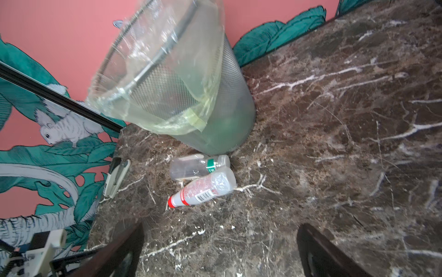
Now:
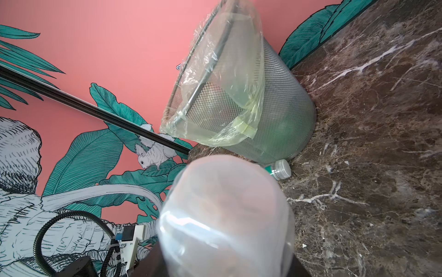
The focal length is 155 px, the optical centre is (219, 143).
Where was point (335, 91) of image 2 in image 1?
[271, 99]
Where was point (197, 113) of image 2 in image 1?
[143, 94]
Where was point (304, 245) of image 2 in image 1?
[233, 227]
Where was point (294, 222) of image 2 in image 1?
[227, 207]
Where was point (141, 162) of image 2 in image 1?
[47, 135]
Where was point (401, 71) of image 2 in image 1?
[314, 96]
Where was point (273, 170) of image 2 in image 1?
[214, 163]
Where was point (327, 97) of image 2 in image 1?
[265, 103]
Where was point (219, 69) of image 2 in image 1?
[177, 52]
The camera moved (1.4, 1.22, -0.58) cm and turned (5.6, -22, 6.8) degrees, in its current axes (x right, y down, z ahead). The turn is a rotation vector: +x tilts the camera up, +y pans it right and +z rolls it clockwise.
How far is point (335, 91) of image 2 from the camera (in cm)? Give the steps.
In image 1: (271, 99)
Lens distortion: small
Corrected for the turn = (271, 99) rotated by (-5.6, 22, -6.8) degrees = (342, 96)
Disparity in x = 342 - 335 = 7 px, too small to triangulate
Depth ≈ 35.0 cm
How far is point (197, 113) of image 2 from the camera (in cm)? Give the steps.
In image 1: (143, 94)
Lens distortion: small
Corrected for the turn = (143, 94) rotated by (-5.6, 22, -6.8) degrees = (205, 119)
Disparity in x = 205 - 197 = 8 px, too small to triangulate
Depth ≈ 23.4 cm
